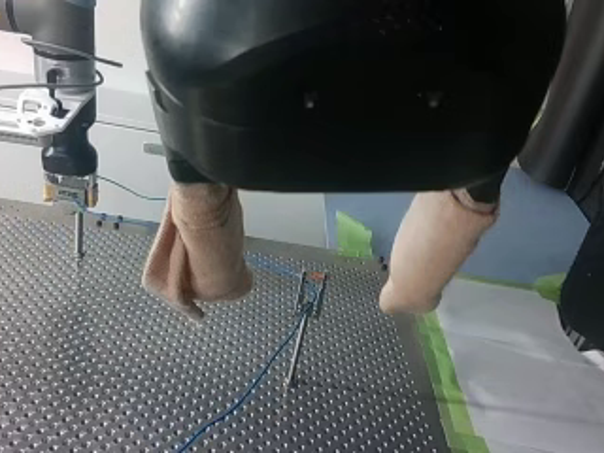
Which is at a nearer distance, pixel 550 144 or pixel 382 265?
pixel 382 265

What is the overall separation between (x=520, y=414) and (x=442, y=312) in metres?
0.24

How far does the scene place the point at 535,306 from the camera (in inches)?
43.12

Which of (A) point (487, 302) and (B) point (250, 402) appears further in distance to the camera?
(A) point (487, 302)

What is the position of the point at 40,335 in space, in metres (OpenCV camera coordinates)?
(-0.336, 0.139, 0.727)

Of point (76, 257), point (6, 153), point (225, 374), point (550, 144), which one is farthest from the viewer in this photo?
point (550, 144)

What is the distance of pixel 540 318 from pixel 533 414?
0.31 m

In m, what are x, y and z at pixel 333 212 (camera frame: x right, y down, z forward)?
(0.068, -0.031, 1.257)

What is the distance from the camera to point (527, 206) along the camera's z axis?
1.43m

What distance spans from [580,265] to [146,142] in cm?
101.1

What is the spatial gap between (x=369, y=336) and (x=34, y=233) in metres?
0.57

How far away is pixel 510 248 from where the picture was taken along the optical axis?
1.27m

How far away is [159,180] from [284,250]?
0.54m

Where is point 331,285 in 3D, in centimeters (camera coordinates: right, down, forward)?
(5.1, 10.3, 99.2)

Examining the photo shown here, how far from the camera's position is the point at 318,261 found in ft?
3.49

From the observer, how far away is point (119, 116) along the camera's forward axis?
56.96 inches

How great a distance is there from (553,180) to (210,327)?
1110 mm

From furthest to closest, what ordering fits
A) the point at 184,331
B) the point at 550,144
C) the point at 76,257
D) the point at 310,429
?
the point at 550,144 → the point at 76,257 → the point at 184,331 → the point at 310,429

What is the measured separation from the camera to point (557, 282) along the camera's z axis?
3.872 feet

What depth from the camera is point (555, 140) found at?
1509 millimetres

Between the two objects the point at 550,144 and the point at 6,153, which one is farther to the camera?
the point at 550,144

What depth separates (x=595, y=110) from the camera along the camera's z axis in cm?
143.3

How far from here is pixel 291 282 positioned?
97.6cm
